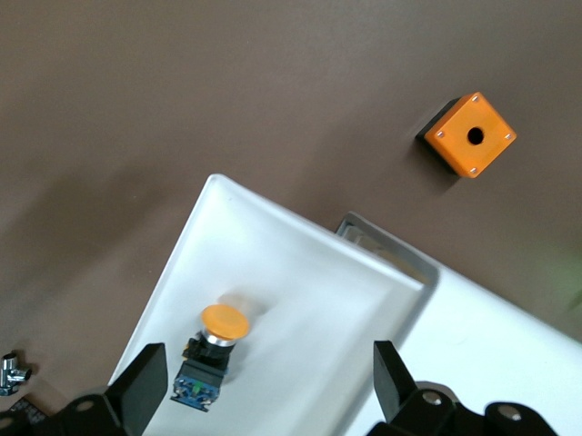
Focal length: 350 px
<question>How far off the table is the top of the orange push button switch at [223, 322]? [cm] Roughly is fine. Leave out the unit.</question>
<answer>26</answer>
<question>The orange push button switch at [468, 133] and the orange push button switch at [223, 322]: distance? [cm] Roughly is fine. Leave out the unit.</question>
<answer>37</answer>
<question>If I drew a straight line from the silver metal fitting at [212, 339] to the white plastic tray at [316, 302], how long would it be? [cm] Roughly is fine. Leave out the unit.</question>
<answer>9</answer>
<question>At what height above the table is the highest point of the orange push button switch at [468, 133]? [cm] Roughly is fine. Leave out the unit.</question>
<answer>6</answer>
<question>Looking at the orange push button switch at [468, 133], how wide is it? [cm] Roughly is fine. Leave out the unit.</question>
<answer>9</answer>
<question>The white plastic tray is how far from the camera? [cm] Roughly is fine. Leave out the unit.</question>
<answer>29</answer>
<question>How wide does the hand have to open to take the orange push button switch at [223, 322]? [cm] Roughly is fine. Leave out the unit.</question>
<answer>4</answer>
